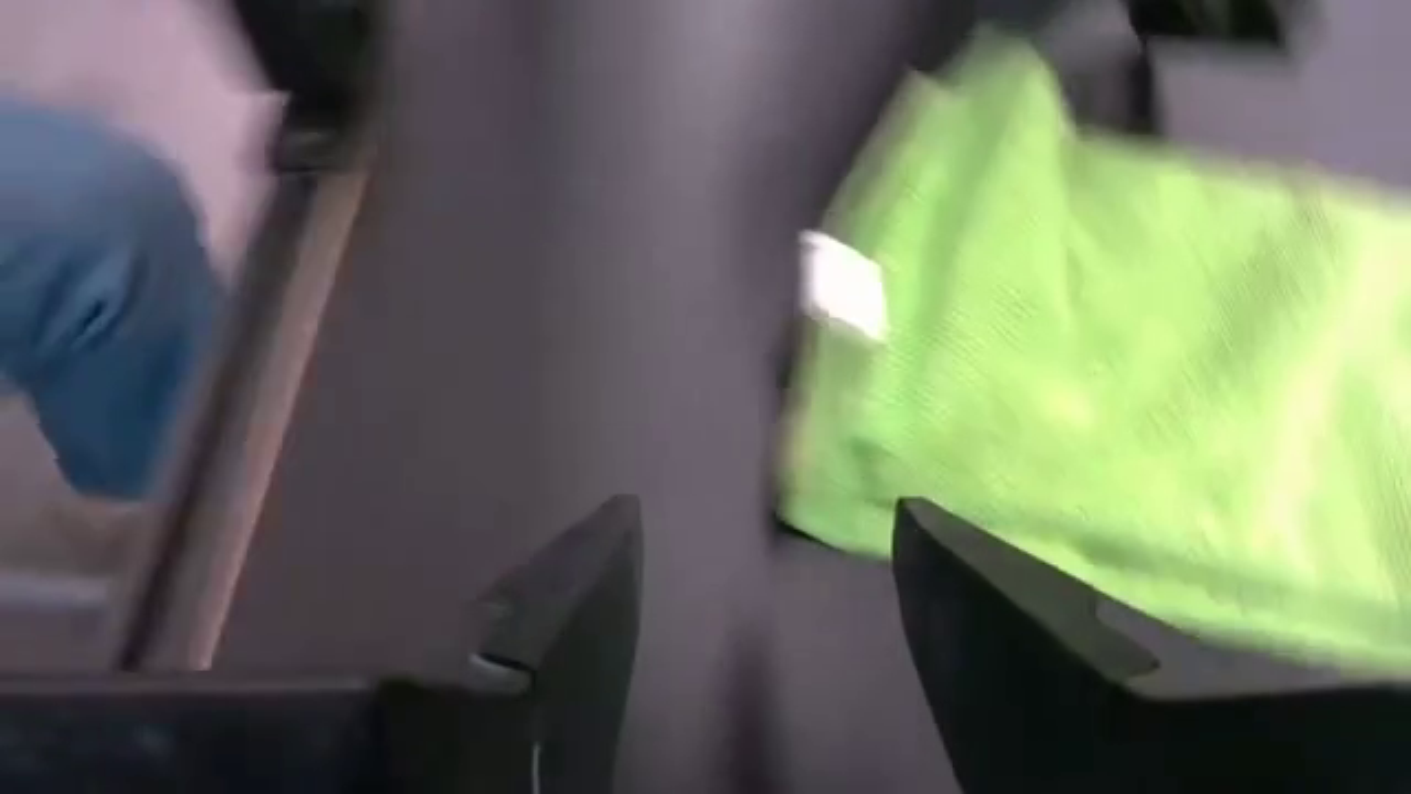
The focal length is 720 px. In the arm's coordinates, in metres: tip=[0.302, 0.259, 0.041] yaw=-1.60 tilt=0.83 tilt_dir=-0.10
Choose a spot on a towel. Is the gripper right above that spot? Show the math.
Towel: pixel (1105, 378)
Spot straight below the gripper: (737, 592)
Gap right in the image ≈ 0.095 m
Gap up in the image ≈ 0.054 m
Image right, in the arm's axes = (cos(yaw), sin(yaw)) = (cos(-1.60), sin(-1.60)) = (-0.029, -1.000)
Image up, in the arm's axes = (-sin(yaw), cos(yaw)) = (1.000, -0.029)
Move = gap right × image right + gap up × image up = 0.095 × (-0.029, -1.000) + 0.054 × (1.000, -0.029) = (0.051, -0.097) m
Goal = tip + move = (0.302, 0.259) + (0.051, -0.097) = (0.353, 0.162) m
Distance to move = √(0.051² + (-0.097)²) = 0.110 m
Lined up (within 0.02 m)? 0.110 ≥ 0.02, so no
